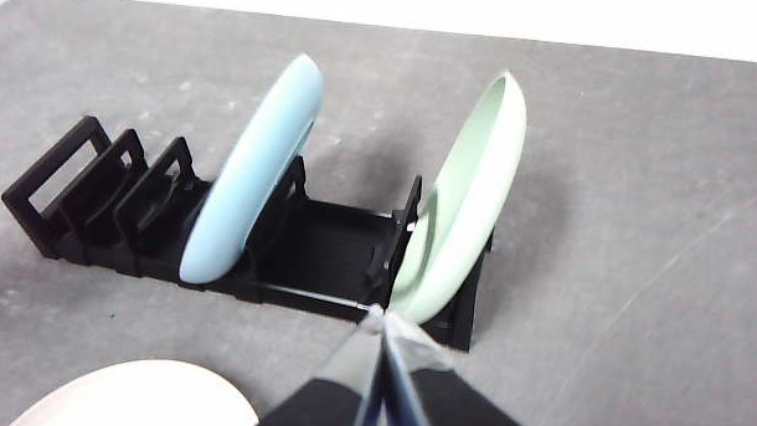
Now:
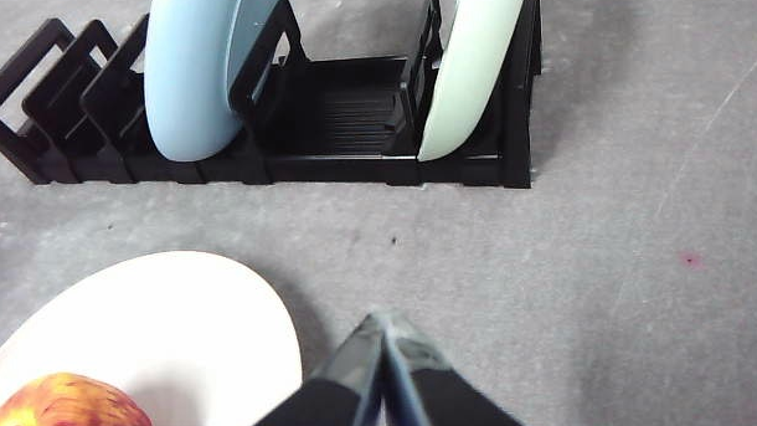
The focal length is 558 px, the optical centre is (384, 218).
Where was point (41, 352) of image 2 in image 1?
out of view
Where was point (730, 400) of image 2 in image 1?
out of view
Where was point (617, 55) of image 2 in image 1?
[550, 249]
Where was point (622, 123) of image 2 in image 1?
[544, 311]
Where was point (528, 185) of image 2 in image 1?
[467, 350]
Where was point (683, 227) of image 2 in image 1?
[574, 412]
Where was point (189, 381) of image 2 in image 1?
out of view
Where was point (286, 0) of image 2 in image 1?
[300, 156]
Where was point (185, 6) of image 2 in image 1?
[236, 194]
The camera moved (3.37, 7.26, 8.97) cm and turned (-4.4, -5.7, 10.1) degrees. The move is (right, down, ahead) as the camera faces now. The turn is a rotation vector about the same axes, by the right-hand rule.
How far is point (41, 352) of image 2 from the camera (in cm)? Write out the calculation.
In image 1: out of view, so can't triangulate
Depth by eye ≈ 33.0 cm
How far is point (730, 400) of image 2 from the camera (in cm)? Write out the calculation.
In image 1: out of view, so can't triangulate
Depth by eye ≈ 24.2 cm
